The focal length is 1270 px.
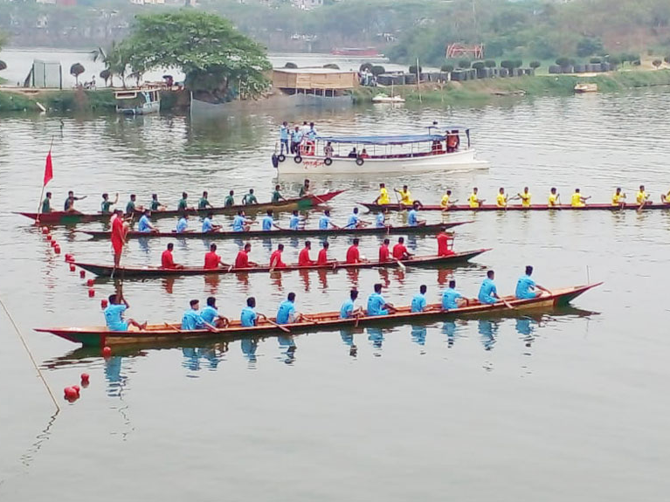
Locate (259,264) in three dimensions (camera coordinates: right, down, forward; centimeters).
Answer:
(-252, 47, 4277)

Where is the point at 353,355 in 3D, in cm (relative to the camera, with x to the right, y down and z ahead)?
(49, 281, 3403)

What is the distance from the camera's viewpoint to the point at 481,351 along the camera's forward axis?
1358 inches

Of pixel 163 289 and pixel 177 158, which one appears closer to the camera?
pixel 163 289

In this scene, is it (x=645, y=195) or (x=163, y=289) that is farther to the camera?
(x=645, y=195)

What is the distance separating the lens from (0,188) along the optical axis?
6091 cm

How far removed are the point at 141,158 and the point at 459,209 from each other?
78.3 feet

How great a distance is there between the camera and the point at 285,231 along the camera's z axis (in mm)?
48572

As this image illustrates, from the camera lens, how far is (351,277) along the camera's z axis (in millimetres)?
42403

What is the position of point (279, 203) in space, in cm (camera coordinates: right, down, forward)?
(-237, -200, 5402)

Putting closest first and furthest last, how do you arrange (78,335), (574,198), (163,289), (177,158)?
(78,335) < (163,289) < (574,198) < (177,158)

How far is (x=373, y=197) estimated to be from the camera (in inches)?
2366

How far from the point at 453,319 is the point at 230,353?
691 centimetres

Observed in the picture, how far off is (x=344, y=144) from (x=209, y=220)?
90.2ft

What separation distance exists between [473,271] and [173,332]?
43.4 ft

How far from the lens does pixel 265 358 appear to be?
111ft

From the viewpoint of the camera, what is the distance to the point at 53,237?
49072 millimetres

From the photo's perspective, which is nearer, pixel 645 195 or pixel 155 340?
pixel 155 340

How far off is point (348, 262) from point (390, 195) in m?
18.0

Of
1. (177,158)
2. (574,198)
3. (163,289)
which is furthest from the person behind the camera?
(177,158)

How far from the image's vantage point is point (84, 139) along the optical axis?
261ft

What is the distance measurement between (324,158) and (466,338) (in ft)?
102

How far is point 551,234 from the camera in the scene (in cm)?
5029
